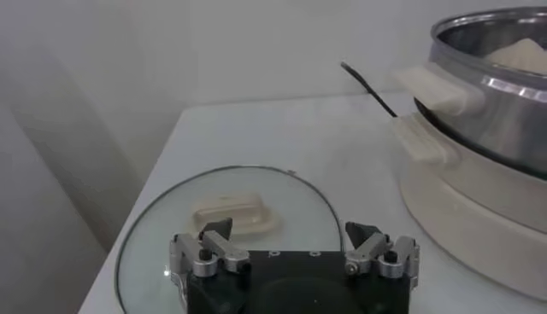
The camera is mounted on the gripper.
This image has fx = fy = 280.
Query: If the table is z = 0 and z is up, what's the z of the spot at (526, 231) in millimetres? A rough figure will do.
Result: 88mm.
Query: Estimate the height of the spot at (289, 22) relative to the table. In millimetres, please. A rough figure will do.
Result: 169mm.
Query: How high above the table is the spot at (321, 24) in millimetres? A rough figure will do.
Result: 163mm.
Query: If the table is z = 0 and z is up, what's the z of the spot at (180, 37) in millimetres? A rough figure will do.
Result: 151mm.
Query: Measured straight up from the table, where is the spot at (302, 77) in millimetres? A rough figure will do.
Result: 50mm.
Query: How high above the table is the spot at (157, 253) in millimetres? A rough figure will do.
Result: 0mm.
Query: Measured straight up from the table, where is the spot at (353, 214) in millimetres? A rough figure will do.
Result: 0mm.
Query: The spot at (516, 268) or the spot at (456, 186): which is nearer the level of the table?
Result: The spot at (516, 268).
